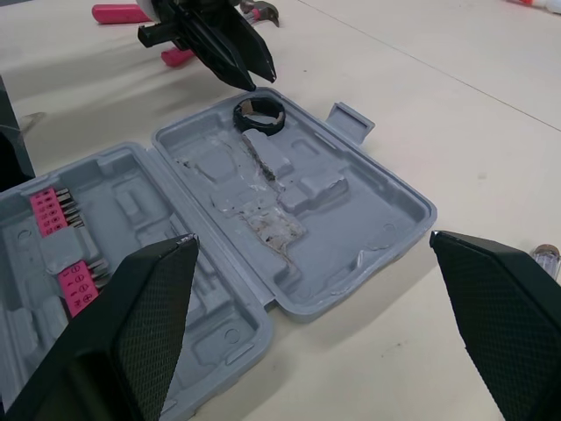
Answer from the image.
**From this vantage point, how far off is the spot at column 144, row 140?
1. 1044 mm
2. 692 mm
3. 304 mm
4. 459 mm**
3.

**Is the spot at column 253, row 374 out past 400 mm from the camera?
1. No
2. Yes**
1.

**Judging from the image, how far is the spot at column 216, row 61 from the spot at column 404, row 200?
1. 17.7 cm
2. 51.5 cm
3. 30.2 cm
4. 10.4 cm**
1.

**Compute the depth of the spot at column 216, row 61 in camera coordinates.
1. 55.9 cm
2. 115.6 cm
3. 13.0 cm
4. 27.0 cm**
4.

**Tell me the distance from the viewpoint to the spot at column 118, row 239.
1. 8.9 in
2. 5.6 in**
1.

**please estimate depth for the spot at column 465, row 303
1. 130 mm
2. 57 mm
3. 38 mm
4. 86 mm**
4.

